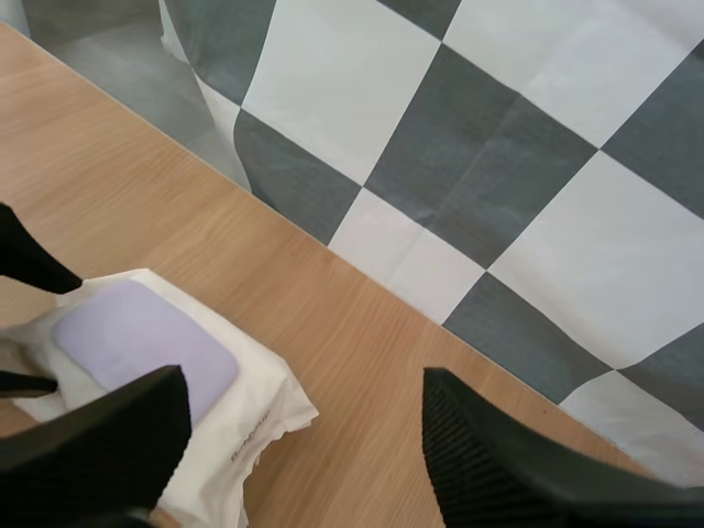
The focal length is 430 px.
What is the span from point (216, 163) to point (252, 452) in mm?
351

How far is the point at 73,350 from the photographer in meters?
0.27

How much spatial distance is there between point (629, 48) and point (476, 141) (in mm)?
126

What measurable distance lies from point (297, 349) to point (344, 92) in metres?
0.25

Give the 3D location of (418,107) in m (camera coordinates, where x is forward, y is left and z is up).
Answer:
(0.390, -0.059, 0.148)

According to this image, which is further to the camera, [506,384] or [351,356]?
[506,384]

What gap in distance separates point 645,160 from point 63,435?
0.38 m

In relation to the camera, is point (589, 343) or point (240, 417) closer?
point (240, 417)

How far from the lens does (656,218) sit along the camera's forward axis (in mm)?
331

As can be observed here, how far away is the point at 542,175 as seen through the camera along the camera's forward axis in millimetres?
364

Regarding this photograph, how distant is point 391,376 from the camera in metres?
0.42

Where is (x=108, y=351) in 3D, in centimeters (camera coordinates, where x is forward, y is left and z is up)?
(27.5, 16.0, -5.4)

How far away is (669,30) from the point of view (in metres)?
0.28

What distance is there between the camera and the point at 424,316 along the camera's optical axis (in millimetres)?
480

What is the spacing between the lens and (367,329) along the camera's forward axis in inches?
17.53

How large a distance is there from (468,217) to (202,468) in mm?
311

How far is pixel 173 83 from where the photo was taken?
49.5cm

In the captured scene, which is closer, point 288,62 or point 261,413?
point 261,413

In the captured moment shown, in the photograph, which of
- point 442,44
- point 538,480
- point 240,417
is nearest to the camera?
point 538,480

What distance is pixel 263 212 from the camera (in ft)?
1.60

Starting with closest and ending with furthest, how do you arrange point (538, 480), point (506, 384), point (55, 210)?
point (538, 480)
point (55, 210)
point (506, 384)

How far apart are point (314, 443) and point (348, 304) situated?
5.82 inches

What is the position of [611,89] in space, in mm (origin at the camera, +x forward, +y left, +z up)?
(308, -187, 131)
